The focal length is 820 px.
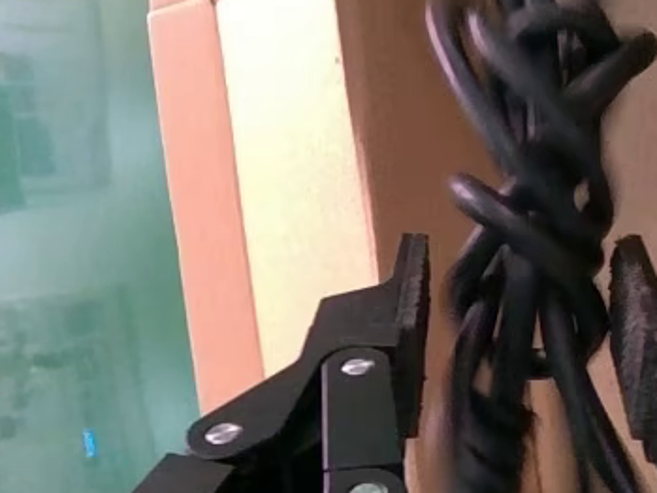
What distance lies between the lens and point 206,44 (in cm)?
41.1

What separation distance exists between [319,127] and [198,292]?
0.187 metres

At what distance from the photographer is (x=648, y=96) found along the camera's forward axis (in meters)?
0.226

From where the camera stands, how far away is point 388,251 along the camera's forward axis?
25.4 cm

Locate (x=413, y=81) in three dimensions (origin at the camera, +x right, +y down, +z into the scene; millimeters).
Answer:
(27, -52, 257)

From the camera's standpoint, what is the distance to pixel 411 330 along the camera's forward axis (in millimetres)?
134

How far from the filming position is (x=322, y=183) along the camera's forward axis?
0.953 ft

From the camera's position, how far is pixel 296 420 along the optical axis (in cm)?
11.6

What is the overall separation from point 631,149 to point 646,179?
0.010m

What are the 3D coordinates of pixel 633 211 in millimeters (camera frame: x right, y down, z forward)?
(92, -11, 236)

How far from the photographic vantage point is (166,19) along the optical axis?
0.433m

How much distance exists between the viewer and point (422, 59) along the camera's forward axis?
25.9cm

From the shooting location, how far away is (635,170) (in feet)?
0.765

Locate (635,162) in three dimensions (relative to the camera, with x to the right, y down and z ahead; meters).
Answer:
(0.091, -0.025, 0.233)
